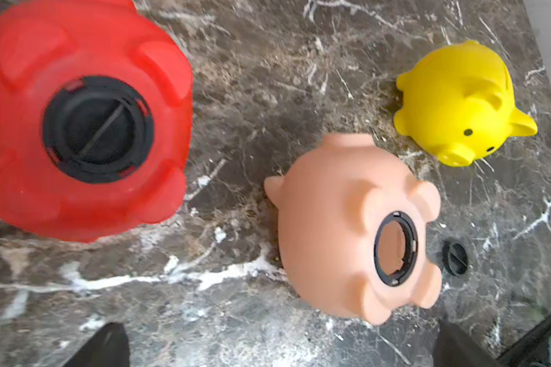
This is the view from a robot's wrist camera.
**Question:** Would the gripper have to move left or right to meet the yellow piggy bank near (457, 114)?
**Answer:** It's right for the yellow piggy bank near (457, 114).

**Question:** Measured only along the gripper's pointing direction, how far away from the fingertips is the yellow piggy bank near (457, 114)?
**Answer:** The yellow piggy bank near (457, 114) is 0.250 m ahead.

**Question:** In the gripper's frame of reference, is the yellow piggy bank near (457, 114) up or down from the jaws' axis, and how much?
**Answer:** In the tool frame, the vertical correction needed to align with the yellow piggy bank near (457, 114) is 0.049 m down.

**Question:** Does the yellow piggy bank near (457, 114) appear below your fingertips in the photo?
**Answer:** No.

